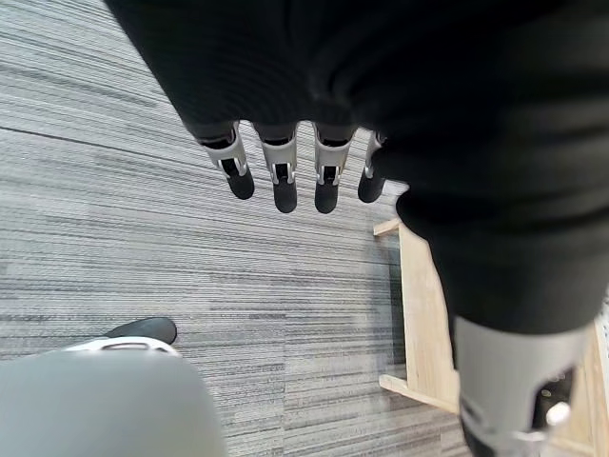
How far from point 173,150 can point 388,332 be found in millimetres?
615

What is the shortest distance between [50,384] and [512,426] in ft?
0.815

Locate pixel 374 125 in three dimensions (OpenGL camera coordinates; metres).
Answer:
(0.013, 0.025, -0.063)

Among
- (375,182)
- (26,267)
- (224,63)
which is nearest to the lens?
(224,63)

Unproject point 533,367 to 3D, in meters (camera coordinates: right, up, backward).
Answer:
(0.049, -0.027, -0.066)

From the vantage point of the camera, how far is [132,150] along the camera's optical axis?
0.527 m

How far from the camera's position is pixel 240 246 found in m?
0.578

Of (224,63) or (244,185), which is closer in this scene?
(224,63)

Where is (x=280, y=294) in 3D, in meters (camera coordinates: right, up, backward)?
(-0.063, -0.099, -0.605)

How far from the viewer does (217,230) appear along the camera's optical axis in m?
0.563

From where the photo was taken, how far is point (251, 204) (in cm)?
60.0

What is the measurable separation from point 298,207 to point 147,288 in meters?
0.326

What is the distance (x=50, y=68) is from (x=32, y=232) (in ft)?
0.929

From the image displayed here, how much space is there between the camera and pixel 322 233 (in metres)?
0.668

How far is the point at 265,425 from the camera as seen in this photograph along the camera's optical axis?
1.838 feet

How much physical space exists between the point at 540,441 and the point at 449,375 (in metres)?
0.561

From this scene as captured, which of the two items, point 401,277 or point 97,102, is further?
point 401,277

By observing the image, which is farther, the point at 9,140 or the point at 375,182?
the point at 9,140

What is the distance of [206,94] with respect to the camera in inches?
2.93

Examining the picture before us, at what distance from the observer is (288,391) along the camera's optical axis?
58.9 centimetres

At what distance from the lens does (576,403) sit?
39.0 centimetres

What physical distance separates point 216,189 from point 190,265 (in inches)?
6.02

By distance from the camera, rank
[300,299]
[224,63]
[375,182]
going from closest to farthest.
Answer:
[224,63], [375,182], [300,299]
